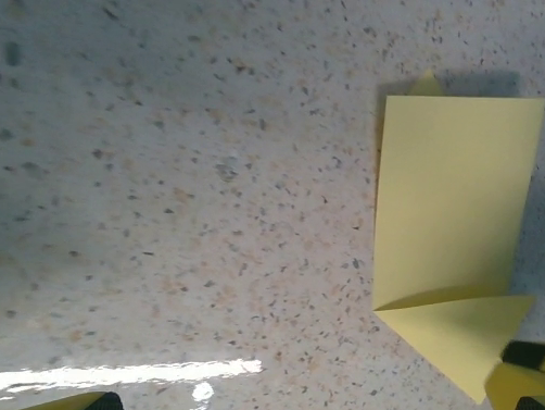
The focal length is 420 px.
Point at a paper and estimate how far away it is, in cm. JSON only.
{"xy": [457, 162], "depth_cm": 20.8}
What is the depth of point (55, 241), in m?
0.12
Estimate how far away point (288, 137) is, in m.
0.15
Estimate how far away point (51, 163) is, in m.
0.12
